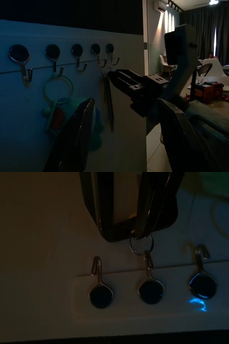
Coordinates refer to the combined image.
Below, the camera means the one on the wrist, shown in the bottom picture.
Estimate the distance between the camera and the surface at (220,259). (in millimetres) Reply in plain English.
Maybe 131 mm.

Looking at this photo, what's the depth of the keys at (153,245) (millimetres)? Reply in plain English.
136 mm.

Guess how far the surface at (185,291) is from the lens. (in millimetres) Reply in plain English.
Roughly 133 mm from the viewpoint.

i need the depth for the surface at (77,302)
(in millimetres) Reply in plain English.
About 143 mm.

Where along the depth axis is the surface at (102,244), counting from the camera (millimetres)? Reply in plain English.
142 mm, roughly.

